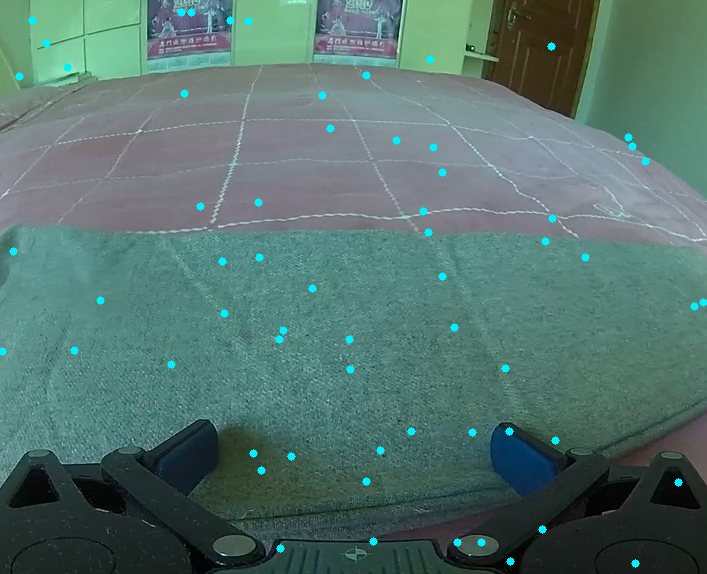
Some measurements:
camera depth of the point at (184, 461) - 0.104 meters
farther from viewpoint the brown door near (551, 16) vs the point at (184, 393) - the brown door near (551, 16)
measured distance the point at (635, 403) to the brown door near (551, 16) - 2.848 meters
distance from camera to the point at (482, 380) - 0.176 meters
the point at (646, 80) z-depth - 1.893 meters
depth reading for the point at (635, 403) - 0.170 meters
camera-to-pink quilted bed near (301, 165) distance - 0.426 meters
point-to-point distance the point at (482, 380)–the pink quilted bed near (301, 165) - 0.321 meters
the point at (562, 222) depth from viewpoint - 0.349 meters
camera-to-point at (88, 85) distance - 1.062 meters
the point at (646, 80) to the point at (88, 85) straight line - 2.874 meters
